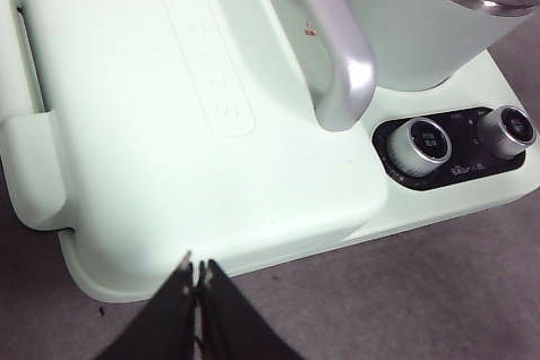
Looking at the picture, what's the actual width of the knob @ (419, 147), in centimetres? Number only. 3.8
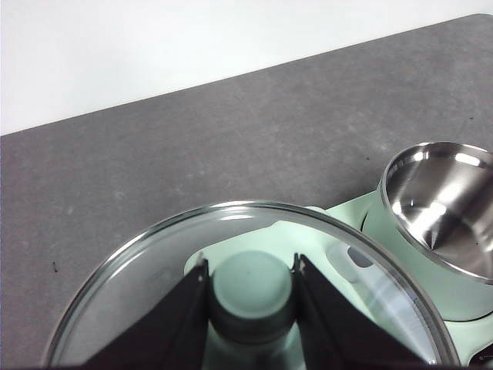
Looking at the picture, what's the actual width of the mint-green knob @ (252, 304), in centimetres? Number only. 2.6
